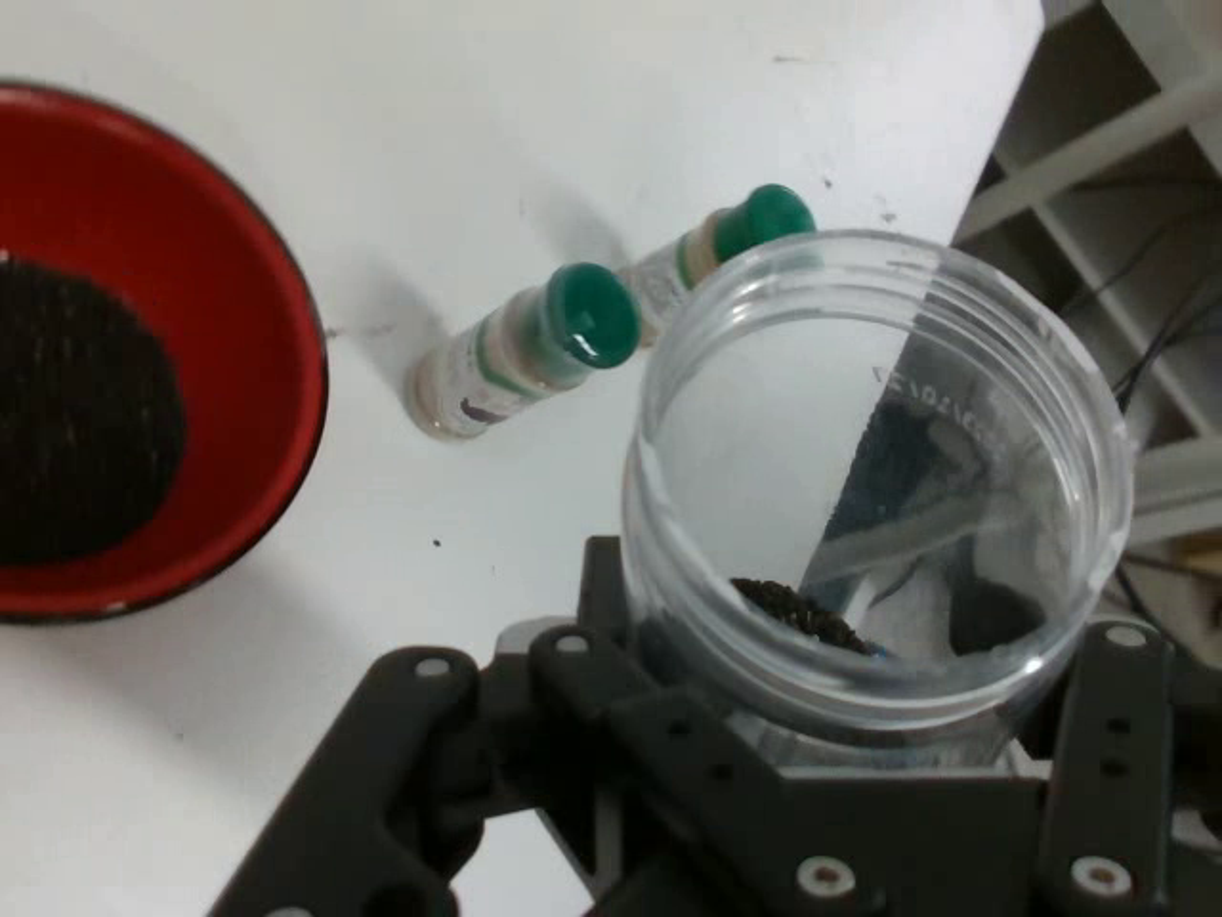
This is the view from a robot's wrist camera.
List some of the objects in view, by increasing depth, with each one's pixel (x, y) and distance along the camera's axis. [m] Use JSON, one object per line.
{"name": "black granules", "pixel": [92, 419], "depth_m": 0.357}
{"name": "red bowl", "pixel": [98, 191], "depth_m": 0.358}
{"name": "spice bottle", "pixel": [545, 341], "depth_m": 0.374}
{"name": "spice bottle", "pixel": [663, 281], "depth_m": 0.476}

